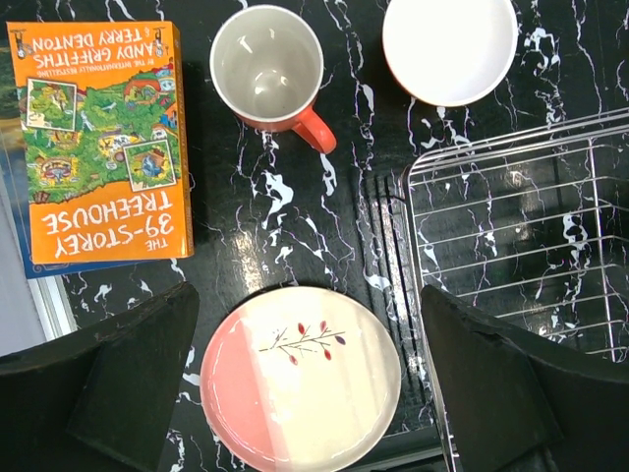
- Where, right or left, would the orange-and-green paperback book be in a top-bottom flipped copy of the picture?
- left
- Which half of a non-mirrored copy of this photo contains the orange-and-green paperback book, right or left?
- left
